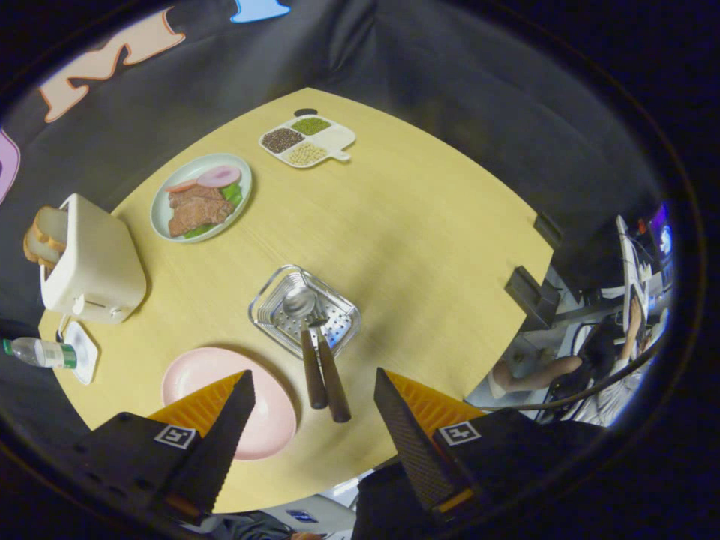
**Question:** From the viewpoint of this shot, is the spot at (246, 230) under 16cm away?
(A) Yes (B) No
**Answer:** (B)

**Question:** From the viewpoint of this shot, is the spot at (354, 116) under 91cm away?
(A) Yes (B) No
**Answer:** (A)

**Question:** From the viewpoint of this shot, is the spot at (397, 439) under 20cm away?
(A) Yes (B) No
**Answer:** (A)

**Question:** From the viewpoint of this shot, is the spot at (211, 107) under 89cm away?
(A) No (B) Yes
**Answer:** (B)

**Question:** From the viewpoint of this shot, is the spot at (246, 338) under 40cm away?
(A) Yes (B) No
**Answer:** (A)

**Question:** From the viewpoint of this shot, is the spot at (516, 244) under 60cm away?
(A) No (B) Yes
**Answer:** (B)

